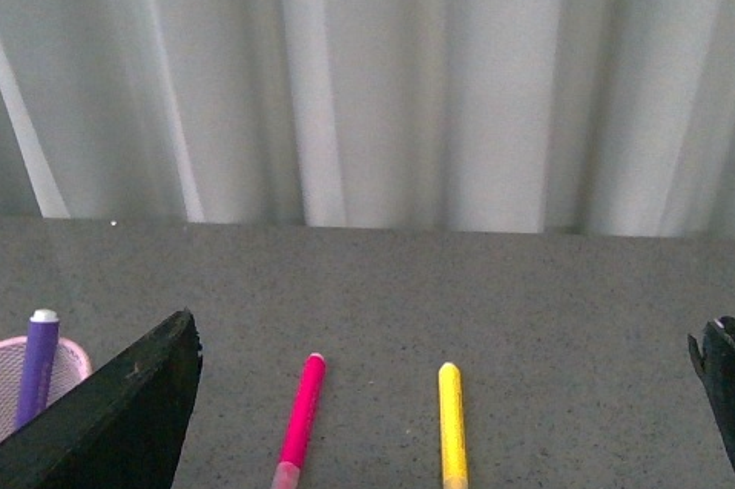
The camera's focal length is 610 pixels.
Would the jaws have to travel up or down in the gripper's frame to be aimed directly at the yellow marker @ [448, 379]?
Move the gripper down.

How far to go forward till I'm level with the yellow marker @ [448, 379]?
Around 24.5 cm to go.

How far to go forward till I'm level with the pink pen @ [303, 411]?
Around 21.7 cm to go.

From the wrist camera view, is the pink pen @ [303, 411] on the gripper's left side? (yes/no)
Yes.

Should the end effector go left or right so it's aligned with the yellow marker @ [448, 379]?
From what I can see, right.

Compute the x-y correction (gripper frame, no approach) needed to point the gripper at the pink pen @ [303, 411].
It's 7.0 cm to the left and 27.4 cm down in the gripper's frame.

